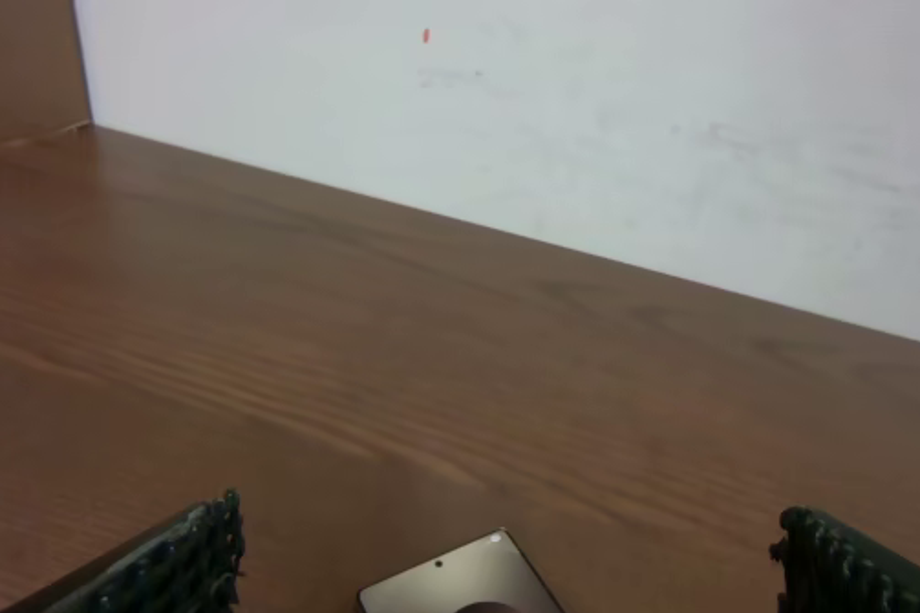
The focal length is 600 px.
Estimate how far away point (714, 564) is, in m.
0.31
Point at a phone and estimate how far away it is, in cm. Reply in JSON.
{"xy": [469, 606], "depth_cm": 25.2}
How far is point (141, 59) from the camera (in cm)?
56.8
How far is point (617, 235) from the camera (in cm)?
60.1
